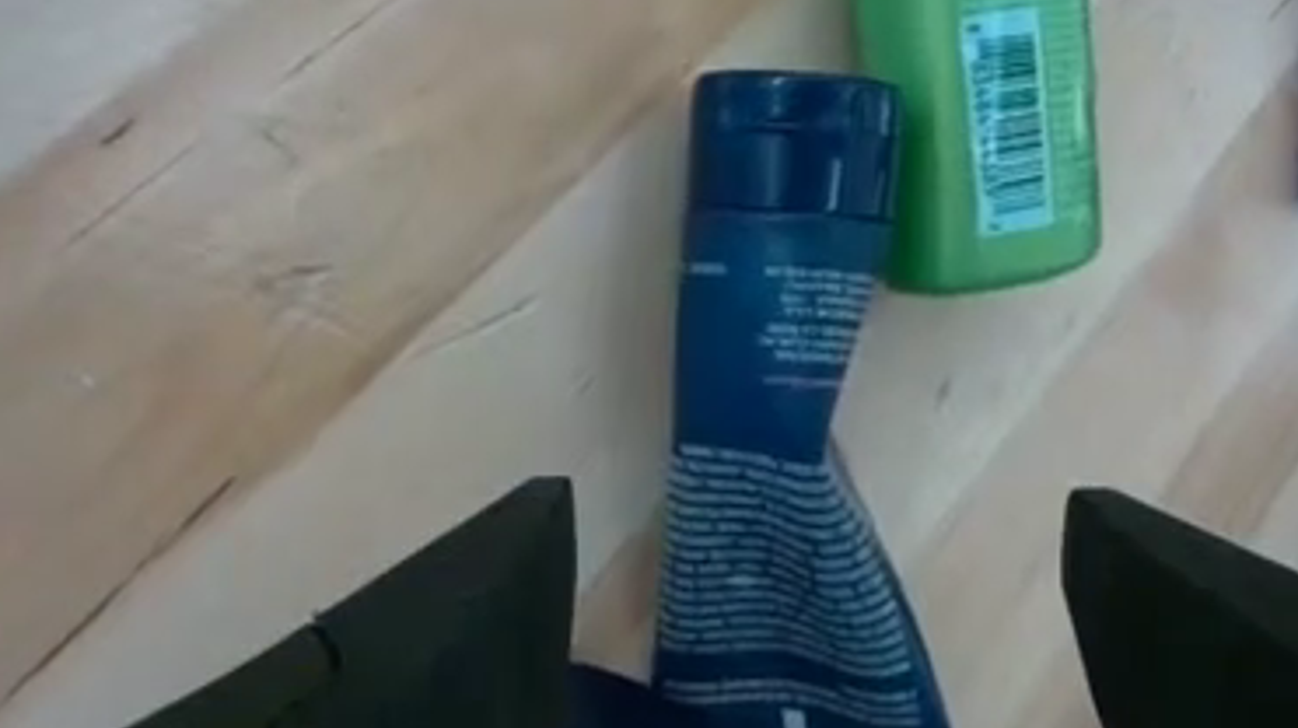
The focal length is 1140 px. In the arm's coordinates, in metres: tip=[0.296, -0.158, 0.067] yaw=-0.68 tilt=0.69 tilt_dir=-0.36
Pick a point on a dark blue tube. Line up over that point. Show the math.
Dark blue tube: at (781, 509)
Where the gripper would land: (535, 426)
Offset right in the image ≈ 0.020 m
Offset up in the image ≈ -0.008 m
Image right, in the arm's axes = (cos(yaw), sin(yaw)) = (cos(-0.68), sin(-0.68)) = (0.778, -0.629)
Image up, in the arm's axes = (-sin(yaw), cos(yaw)) = (0.629, 0.778)
Move = offset right × image right + offset up × image up = 0.020 × (0.778, -0.629) + (-0.008) × (0.629, 0.778) = (0.011, -0.019) m
Target = tip + move = (0.296, -0.158) + (0.011, -0.019) = (0.307, -0.177) m
Distance to move = √(0.011² + (-0.019)²) = 0.022 m
Lined up before the move (within 0.02 m)? 0.022 ≥ 0.02, so no
